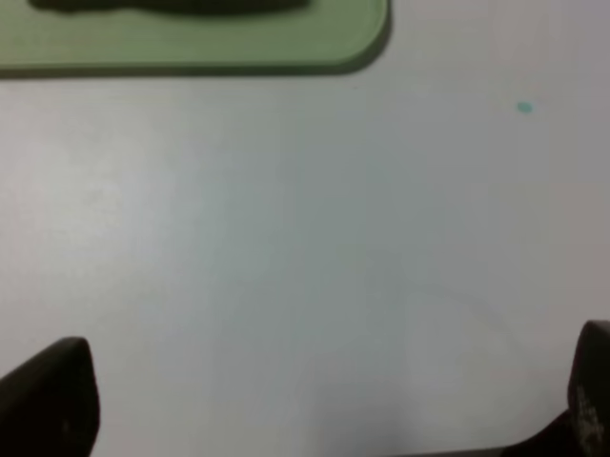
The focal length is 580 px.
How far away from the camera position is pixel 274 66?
1.109 feet

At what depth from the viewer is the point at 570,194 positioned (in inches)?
13.20

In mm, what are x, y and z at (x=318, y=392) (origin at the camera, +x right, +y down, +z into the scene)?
(6, 91, 317)

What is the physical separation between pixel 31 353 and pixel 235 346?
11.0cm

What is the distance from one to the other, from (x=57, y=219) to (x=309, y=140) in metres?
0.148

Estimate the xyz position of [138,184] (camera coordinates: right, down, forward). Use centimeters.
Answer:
(-9.5, -2.4, 33.0)

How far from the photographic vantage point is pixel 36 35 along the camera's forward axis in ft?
1.104

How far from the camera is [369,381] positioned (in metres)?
0.319

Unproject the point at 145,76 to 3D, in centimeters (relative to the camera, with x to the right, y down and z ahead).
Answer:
(-9.3, -8.7, 33.7)

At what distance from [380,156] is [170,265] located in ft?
0.442

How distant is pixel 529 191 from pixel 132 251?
228 millimetres

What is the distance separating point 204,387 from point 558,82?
26.7 centimetres

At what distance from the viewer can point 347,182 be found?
33.3 cm

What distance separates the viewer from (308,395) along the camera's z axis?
317 millimetres

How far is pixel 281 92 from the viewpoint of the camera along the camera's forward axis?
338mm

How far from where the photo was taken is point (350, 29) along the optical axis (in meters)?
0.342

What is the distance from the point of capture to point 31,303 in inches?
12.59

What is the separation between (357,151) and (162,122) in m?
0.114
